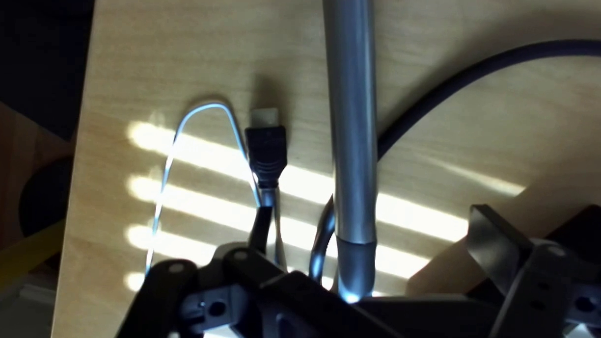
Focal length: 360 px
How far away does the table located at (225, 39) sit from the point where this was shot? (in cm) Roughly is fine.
It's 18 centimeters away.
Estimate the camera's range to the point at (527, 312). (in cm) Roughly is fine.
8 centimeters from the camera.
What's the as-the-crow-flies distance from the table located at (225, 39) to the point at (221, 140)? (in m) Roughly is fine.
Approximately 0.05 meters.
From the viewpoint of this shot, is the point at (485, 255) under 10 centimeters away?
no
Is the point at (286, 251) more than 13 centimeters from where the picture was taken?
yes
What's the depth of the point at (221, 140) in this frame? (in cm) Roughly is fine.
19 centimeters or so.
